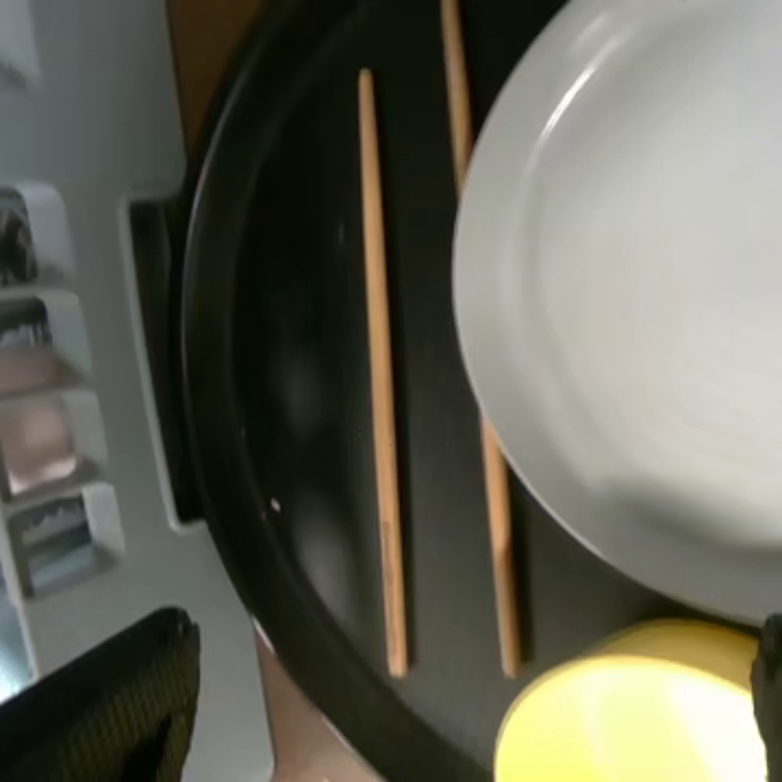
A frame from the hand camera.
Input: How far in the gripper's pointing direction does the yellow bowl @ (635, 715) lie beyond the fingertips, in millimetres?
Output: 105
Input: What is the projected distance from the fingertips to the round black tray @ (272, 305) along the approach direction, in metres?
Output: 0.212
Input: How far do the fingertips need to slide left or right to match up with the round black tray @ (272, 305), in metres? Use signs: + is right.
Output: -0.085
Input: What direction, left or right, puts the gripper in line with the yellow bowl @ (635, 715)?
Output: right
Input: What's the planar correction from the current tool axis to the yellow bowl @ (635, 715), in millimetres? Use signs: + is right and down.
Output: (57, 135)
